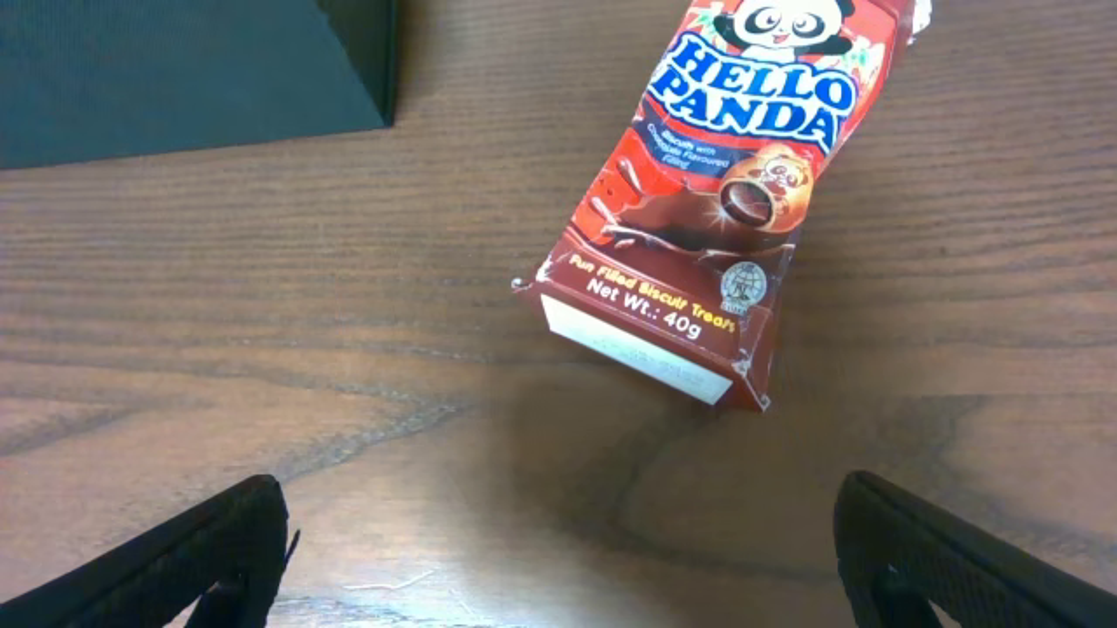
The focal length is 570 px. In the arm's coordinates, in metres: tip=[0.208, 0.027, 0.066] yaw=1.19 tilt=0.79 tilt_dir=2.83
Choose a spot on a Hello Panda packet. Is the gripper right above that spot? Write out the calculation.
Hello Panda packet: at (653, 288)
Where the gripper would land: (573, 521)
Error right in the image ≈ 0.022 m
Error up in the image ≈ 0.054 m
Image right, in the arm's axes = (cos(yaw), sin(yaw)) = (cos(1.19), sin(1.19)) = (0.372, 0.928)
Image up, in the arm's axes = (-sin(yaw), cos(yaw)) = (-0.928, 0.372)
Move = error right · image right + error up · image up = 0.022 · (0.372, 0.928) + 0.054 · (-0.928, 0.372) = (-0.042, 0.041) m
New position = tip + move = (0.208, 0.027) + (-0.042, 0.041) = (0.166, 0.068) m
Distance to move = √((-0.042)² + 0.041²) = 0.059 m
Lined up (within 0.02 m)? 0.059 ≥ 0.02, so no
